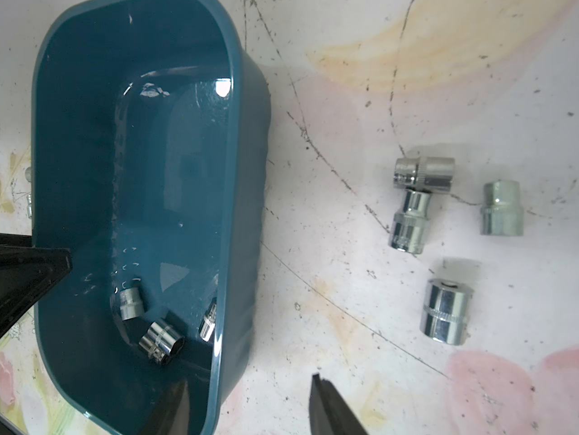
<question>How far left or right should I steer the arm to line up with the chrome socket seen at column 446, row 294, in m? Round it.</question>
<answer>0.10 to the right</answer>
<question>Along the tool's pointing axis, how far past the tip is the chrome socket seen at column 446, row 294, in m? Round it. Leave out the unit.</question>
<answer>0.06</answer>
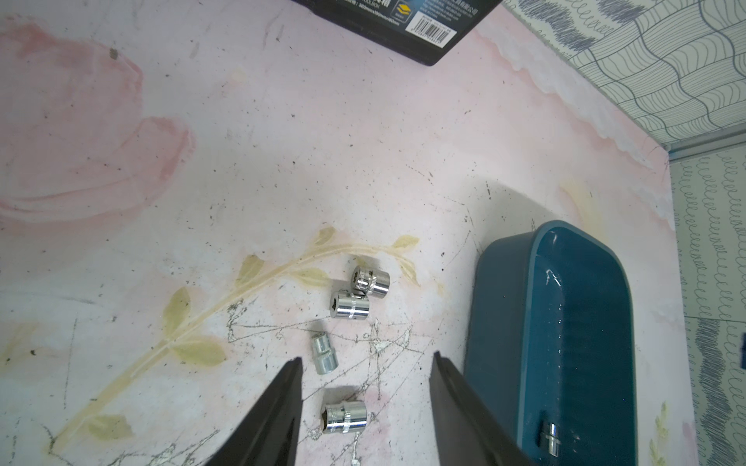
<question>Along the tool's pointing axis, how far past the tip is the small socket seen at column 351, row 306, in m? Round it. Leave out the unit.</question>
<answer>0.08</answer>
